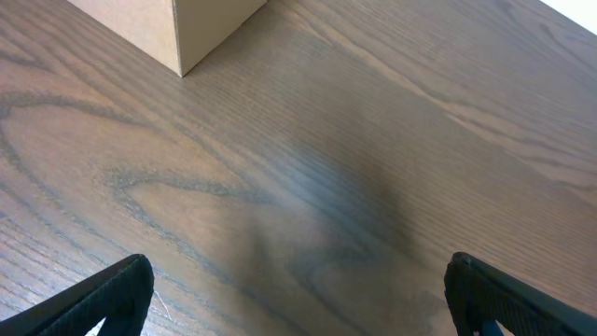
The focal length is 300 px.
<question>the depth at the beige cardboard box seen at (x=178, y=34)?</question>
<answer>roughly 21.0 cm</answer>
